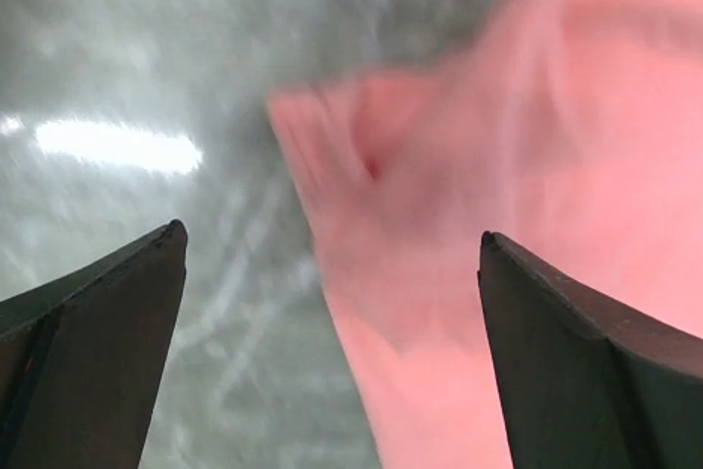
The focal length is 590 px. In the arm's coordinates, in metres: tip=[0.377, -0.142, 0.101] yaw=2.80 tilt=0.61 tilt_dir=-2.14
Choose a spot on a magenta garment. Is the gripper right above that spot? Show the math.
Magenta garment: pixel (634, 123)
Spot straight below the gripper: (308, 160)
Error right in the picture ~ 0.135 m
Error up in the picture ~ 0.012 m
Picture right, in the arm's axes = (cos(yaw), sin(yaw)) = (cos(2.80), sin(2.80)) = (-0.942, 0.335)
Picture up, in the arm's axes = (-sin(yaw), cos(yaw)) = (-0.335, -0.942)
Move = error right * picture right + error up * picture up = 0.135 * (-0.942, 0.335) + 0.012 * (-0.335, -0.942) = (-0.131, 0.034) m
New position = tip + move = (0.377, -0.142) + (-0.131, 0.034) = (0.246, -0.108) m
Length of the move = sqrt((-0.131)**2 + 0.034**2) = 0.135 m
Lined up (within 0.02 m)? 0.135 >= 0.02, so no
